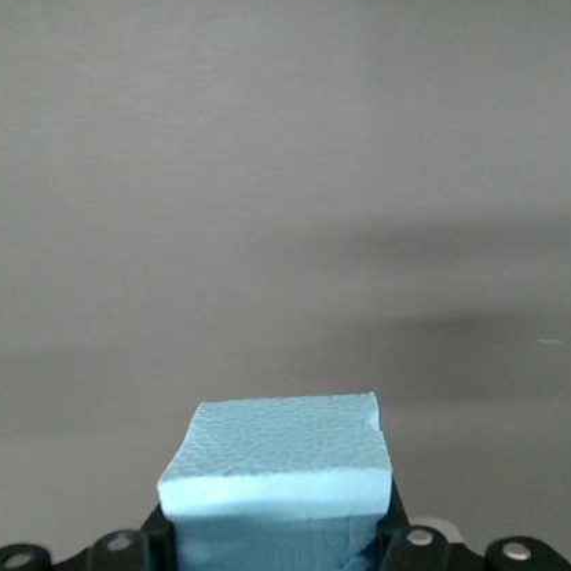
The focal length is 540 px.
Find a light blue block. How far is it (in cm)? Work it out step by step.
Pixel: (275, 486)
Edges: (176, 524), (384, 514)
Size in pixels = √((384 − 176)² + (524 − 514)²) = 208 px
True size ≈ 5.1 cm
Distance = focal length × true size ÷ size in pixels = 540 × 5.1 ÷ 208 = 13.2 cm
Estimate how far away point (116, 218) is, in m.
0.378
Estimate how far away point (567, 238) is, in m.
0.384
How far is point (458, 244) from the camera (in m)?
0.385
